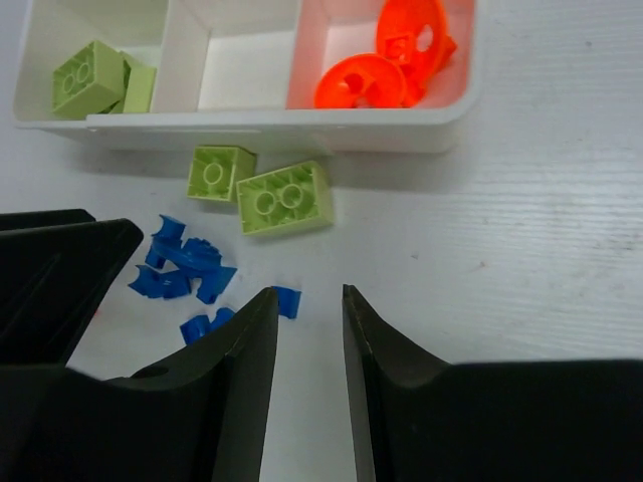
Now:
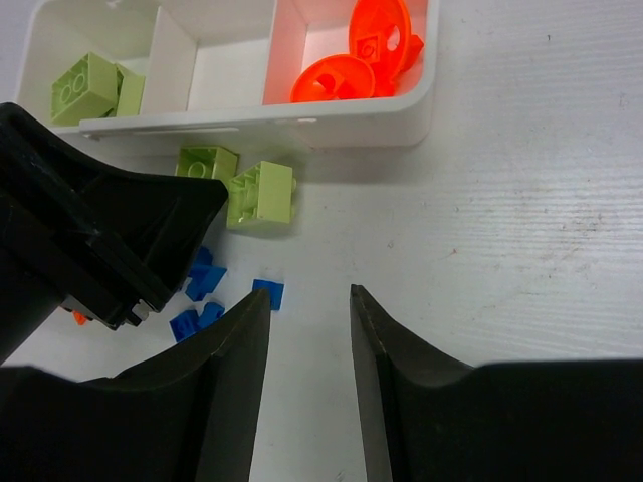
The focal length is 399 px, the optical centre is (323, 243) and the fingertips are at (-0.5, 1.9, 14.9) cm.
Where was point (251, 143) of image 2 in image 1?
[271, 144]
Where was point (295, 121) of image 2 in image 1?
[325, 127]
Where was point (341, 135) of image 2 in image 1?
[368, 140]
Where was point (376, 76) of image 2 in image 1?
[406, 80]
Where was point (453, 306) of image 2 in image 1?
[480, 321]
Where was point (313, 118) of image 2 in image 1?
[343, 126]
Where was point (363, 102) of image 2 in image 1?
[397, 112]
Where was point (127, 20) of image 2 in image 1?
[135, 8]
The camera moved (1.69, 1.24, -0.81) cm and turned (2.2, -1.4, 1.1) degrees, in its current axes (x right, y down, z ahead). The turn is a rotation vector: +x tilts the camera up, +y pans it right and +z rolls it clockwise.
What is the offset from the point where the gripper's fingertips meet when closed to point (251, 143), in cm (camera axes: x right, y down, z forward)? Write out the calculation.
Same point in image 1: (271, 144)
Lens distortion: small
Corrected for the turn = (271, 144) rotated by (-2.2, 1.4, -1.1) degrees = (280, 161)
Shift in x = 280 - 251 = 29 px
Pixels from centre = 280 - 323 = -43 px
Depth = (focal length * move right - pixels from centre * move ahead) / shift = (399 * 1.69 - (-43) * (-0.81)) / 29 = (674.31 - 34.83) / 29 = 639.48 / 29 = 22.1 cm
Right of the camera = (x - centre x) * depth / focal length = (251 - 323) * 22.1 / 399 = -4.0 cm
Down from the camera = (y - centre y) * depth / focal length = (143 - 243) * 22.1 / 399 = -5.5 cm
Offset = (right, down, depth) - fingertips = (-4.0, -5.5, 22.1) - (-0.5, 1.9, 14.9) = (-3.5, -7.4, 7.2) cm
Is that point where the fingertips would close? no
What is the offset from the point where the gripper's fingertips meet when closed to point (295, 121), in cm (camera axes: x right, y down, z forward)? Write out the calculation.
Same point in image 1: (325, 127)
Lens distortion: small
Corrected for the turn = (325, 127) rotated by (-2.2, 1.4, -1.1) degrees = (333, 143)
Shift in x = 333 - 295 = 38 px
Pixels from centre = 333 - 323 = 10 px
Depth = (focal length * move right - pixels from centre * move ahead) / shift = (399 * 1.69 - 10 * (-0.81)) / 38 = (674.31 - (-8.1)) / 38 = 682.41 / 38 = 18.0 cm
Right of the camera = (x - centre x) * depth / focal length = (295 - 323) * 18.0 / 399 = -1.3 cm
Down from the camera = (y - centre y) * depth / focal length = (121 - 243) * 18.0 / 399 = -5.5 cm
Offset = (right, down, depth) - fingertips = (-1.3, -5.5, 18.0) - (-0.5, 1.9, 14.9) = (-0.8, -7.4, 3.1) cm
Is that point where the fingertips would close? no
